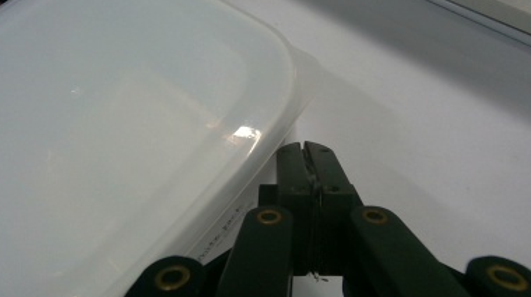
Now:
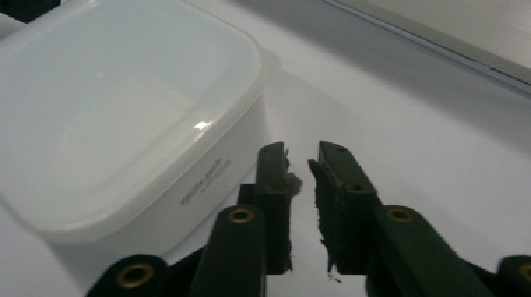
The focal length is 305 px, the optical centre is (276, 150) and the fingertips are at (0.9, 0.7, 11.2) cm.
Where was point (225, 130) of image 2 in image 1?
[261, 165]
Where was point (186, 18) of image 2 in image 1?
[196, 4]
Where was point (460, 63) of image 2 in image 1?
out of view
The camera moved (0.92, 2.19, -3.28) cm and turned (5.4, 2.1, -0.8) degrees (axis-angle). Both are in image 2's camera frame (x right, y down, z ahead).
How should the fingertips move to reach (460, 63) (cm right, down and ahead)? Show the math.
Match in image 1: out of view, so can't triangulate
Estimated depth ≈ 20.1 cm
Right of the camera ≈ 12.3 cm
Down from the camera ≈ -5.8 cm
From the fingertips = (right, down, depth) - fingertips = (12.3, -5.8, 20.1) - (0.9, 0.7, 11.2) = (11.4, -6.5, 8.9) cm
Between the fingers? no
